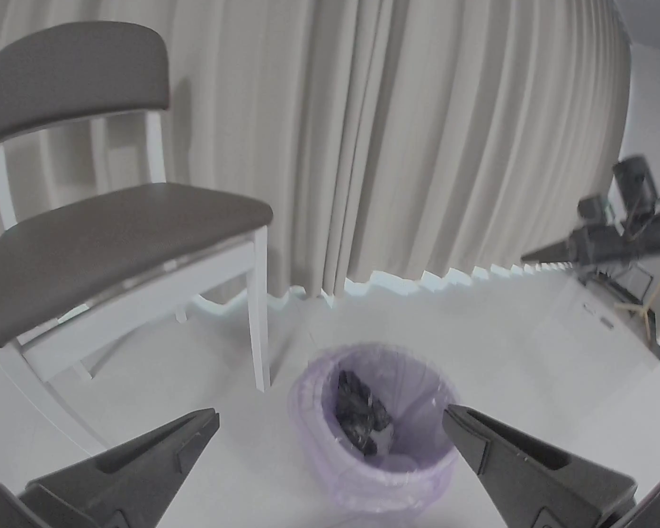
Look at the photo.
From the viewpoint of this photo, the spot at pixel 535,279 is 1463 millimetres away.
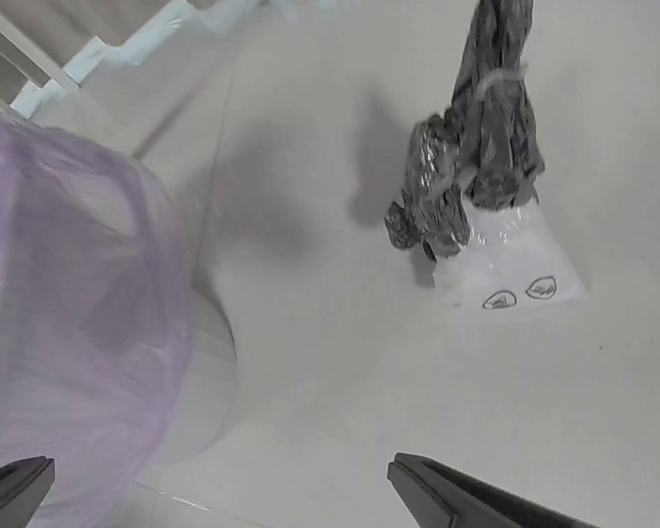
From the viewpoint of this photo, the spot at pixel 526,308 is 279 millimetres away.
